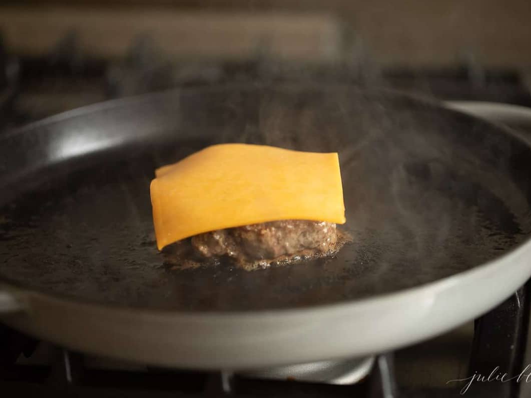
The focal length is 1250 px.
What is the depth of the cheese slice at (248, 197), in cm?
60.6
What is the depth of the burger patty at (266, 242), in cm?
61.3
